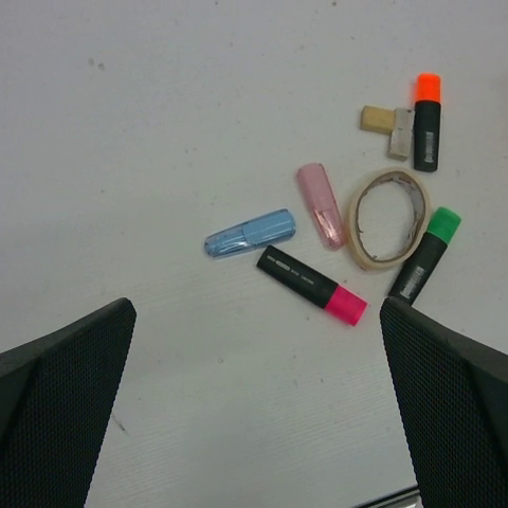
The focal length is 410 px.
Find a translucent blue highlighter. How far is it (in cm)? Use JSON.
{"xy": [272, 228], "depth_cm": 37.8}
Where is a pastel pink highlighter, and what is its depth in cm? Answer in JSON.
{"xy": [312, 177], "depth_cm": 39.4}
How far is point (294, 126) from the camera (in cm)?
41.7
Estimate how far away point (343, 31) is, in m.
0.448
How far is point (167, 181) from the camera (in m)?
0.389
